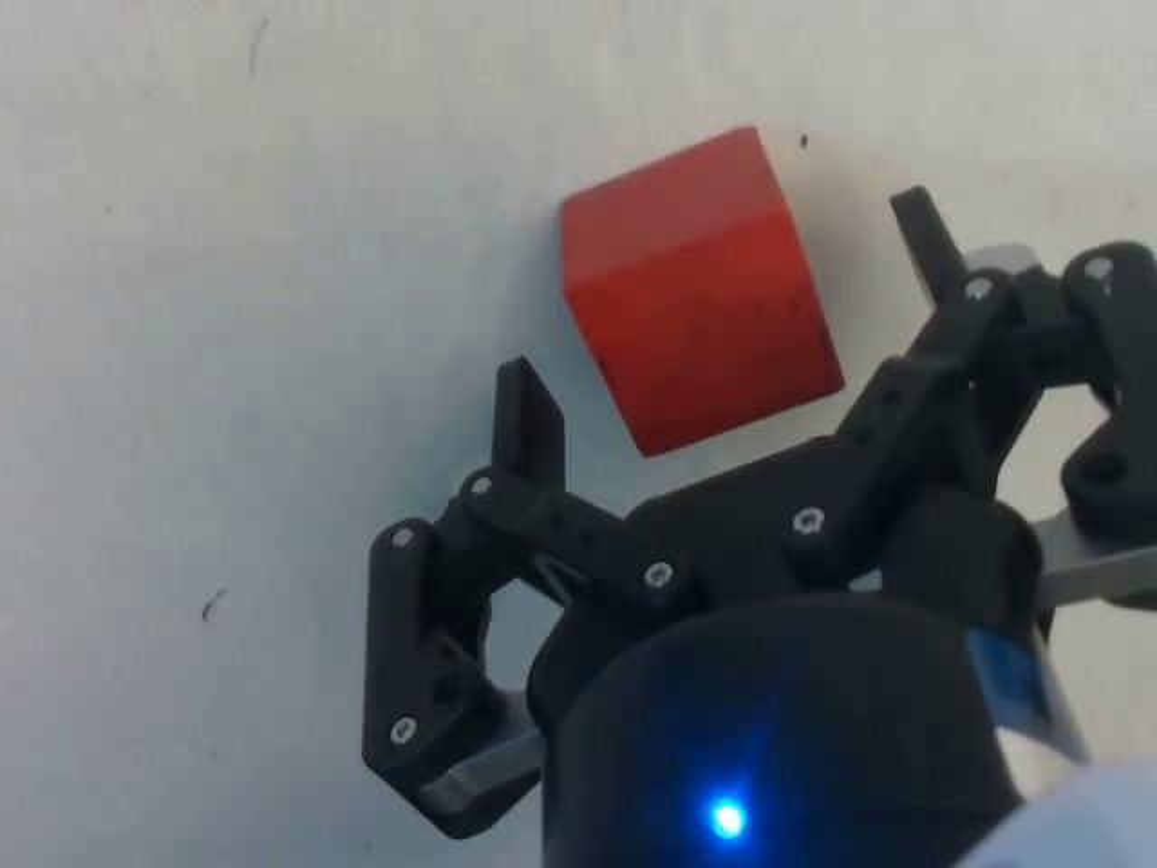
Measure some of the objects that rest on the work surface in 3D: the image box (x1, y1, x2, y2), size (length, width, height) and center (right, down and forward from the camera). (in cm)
red cube: [562, 128, 844, 456]; [4.9, 4.8, 5.0]; [2.7, -3.5, 25.8] cm

